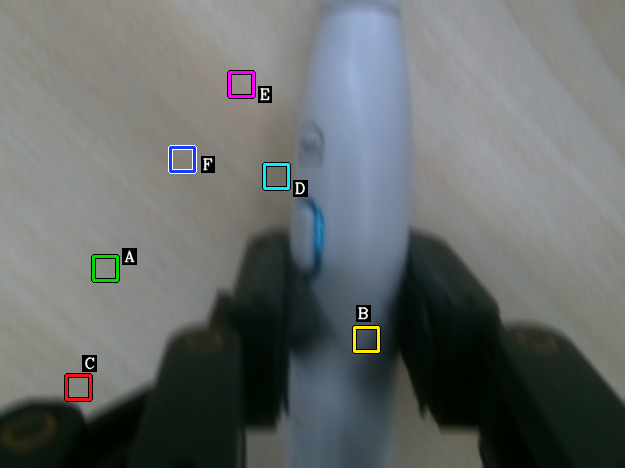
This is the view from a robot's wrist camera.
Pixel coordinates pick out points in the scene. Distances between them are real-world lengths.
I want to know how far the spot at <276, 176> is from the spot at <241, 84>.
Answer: Around 23mm
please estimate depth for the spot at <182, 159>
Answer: Around 112mm
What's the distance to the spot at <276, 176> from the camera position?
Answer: Around 113mm
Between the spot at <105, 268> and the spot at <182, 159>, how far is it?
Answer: Around 36mm
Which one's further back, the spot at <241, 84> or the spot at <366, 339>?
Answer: The spot at <241, 84>
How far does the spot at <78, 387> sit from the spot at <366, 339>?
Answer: Around 90mm
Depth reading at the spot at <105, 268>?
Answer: Around 119mm
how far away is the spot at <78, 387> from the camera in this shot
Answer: Around 126mm
